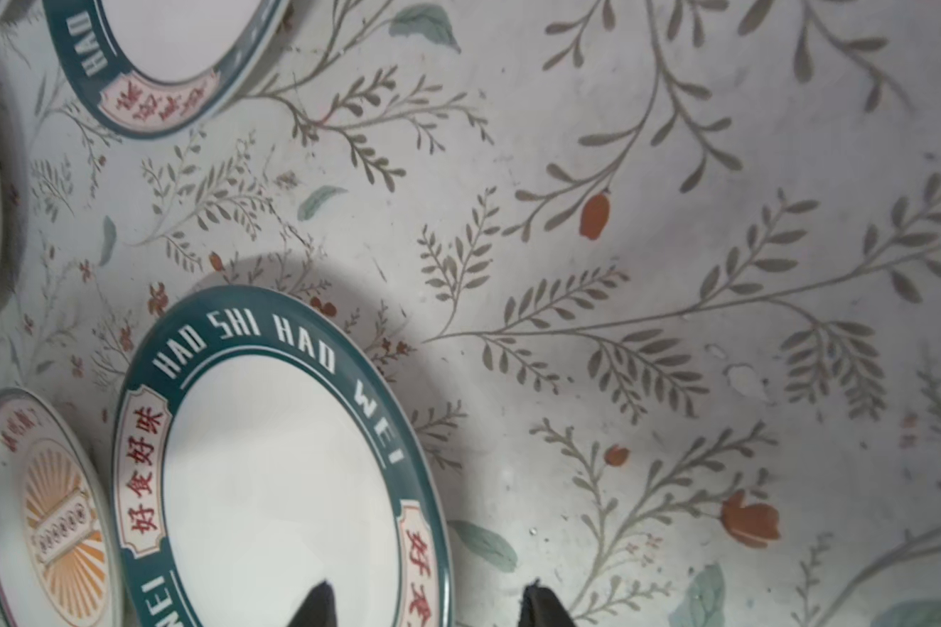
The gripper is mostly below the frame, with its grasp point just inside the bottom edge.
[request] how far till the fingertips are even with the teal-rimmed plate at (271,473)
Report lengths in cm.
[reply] Roughly 9.4 centimeters.
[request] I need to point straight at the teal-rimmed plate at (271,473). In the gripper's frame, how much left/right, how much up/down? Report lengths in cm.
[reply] Left: 6.8 centimeters, then down: 4.6 centimeters.
